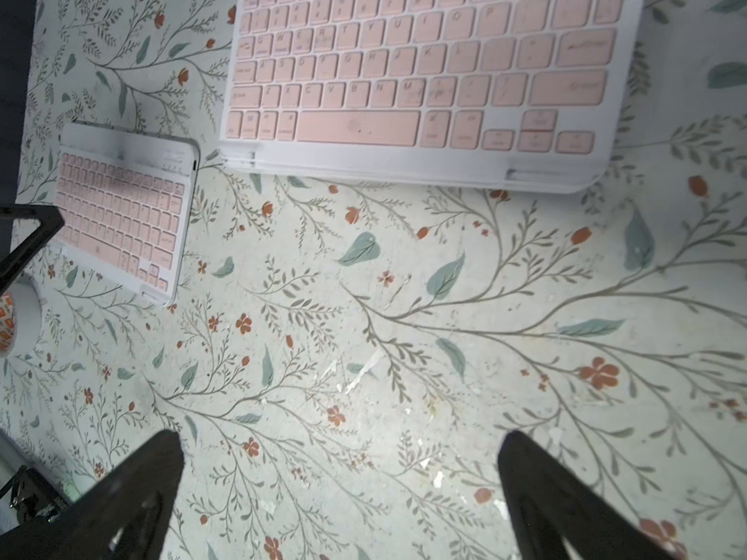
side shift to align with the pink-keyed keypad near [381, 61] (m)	right: 0.02
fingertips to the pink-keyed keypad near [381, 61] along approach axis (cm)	17
